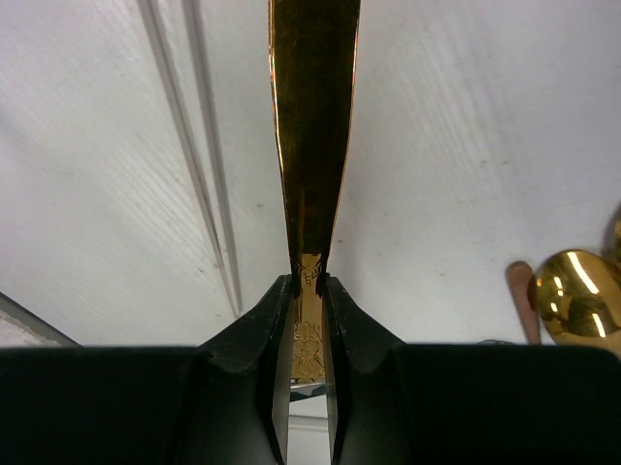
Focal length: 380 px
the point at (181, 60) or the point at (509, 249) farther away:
The point at (509, 249)
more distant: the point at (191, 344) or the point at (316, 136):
The point at (191, 344)
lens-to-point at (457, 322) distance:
20 cm
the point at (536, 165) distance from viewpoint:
14 cm
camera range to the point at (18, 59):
13 cm
